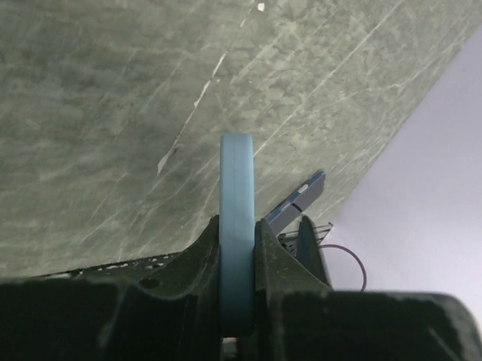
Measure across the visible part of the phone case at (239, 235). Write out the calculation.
Real size: about 1.2 cm
Edges: (218, 235), (254, 235)
Size in the image = 254 - 218 = 36 px
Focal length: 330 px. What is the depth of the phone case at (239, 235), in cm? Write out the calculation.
Distance from the camera = focal length * real size / size in the image = 330 * 1.2 / 36 = 11.0 cm
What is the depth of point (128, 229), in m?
0.29
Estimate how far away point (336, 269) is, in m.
0.83
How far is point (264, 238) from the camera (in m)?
0.11
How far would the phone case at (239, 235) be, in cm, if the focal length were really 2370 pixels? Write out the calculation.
Distance from the camera = focal length * real size / size in the image = 2370 * 1.2 / 36 = 79.0 cm
